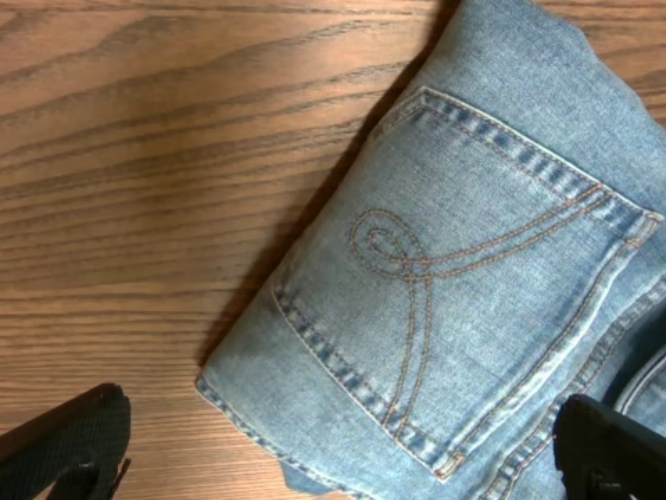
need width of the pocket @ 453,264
11.9 cm

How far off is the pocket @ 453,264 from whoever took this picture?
18.1 cm

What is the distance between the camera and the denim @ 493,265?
18.1 cm

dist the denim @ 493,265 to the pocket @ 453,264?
1.6 cm

